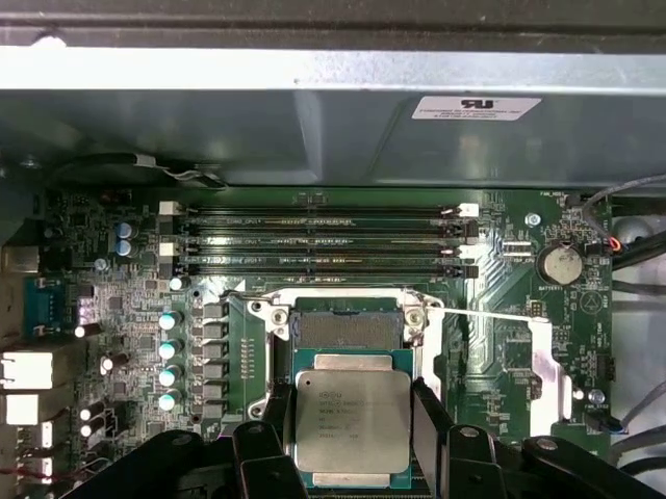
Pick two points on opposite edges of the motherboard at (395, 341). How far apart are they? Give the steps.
Actual size ~ 30.6 cm
Edges: (20, 339), (610, 343)
Size in the image = sqrt((610 - 20)**2 + (343 - 339)**2) = 590 px
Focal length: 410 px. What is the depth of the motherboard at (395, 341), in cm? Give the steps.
Depth = focal length * actual size / size in the image = 410 * 30.6 / 590 = 21.3 cm
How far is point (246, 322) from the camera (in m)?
0.218
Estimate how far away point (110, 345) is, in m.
0.218
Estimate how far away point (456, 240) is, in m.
0.211
